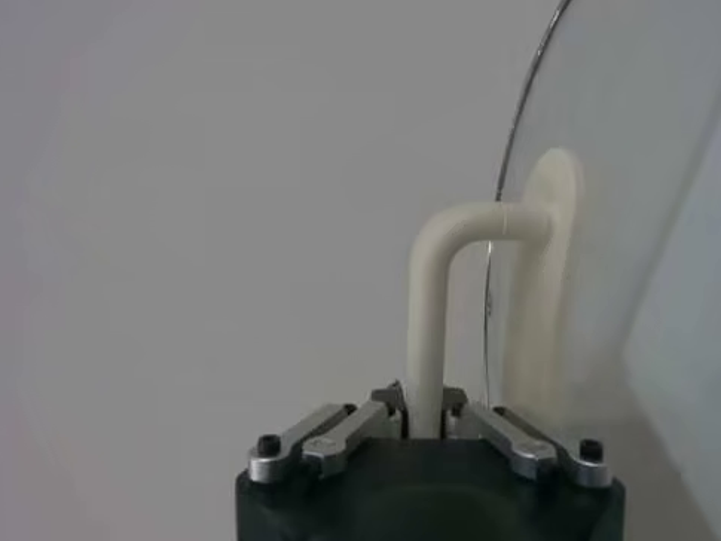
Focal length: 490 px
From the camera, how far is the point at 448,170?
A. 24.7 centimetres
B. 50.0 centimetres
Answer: B
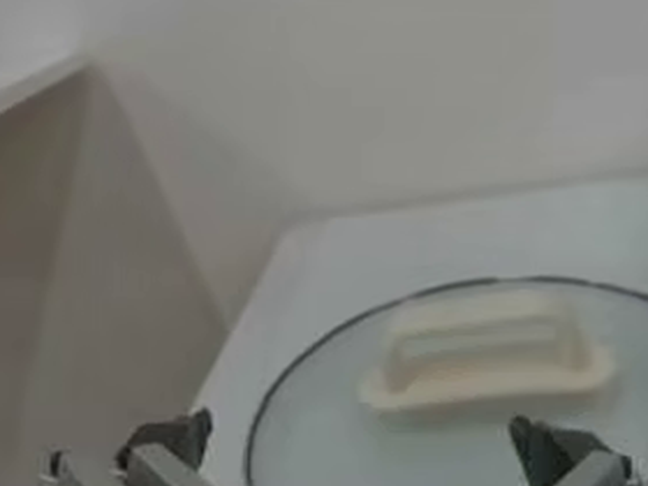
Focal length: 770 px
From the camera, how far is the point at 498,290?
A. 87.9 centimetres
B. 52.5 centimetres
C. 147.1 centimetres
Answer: B
